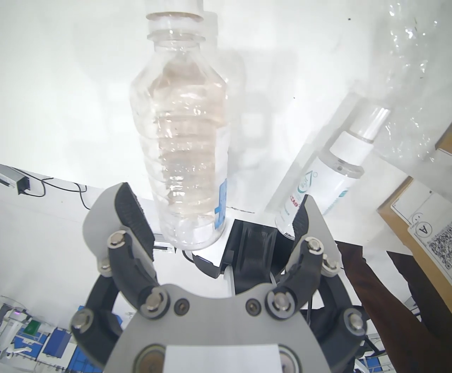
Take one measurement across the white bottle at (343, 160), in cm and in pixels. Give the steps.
Physical span ≈ 13.8 cm
Edges: (281, 232), (388, 109)
Apparent span = √((388 - 281)² + (232 - 109)²) = 163 px
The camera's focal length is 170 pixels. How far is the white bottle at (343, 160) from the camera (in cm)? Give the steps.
Distance = focal length × physical span / apparent span = 170 × 13.8 / 163 = 14.4 cm
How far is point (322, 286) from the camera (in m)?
0.08
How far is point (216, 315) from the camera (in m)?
0.06
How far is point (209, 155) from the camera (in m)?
0.10
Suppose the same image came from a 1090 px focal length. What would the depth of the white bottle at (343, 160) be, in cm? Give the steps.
Distance = focal length × physical span / apparent span = 1090 × 13.8 / 163 = 92.3 cm
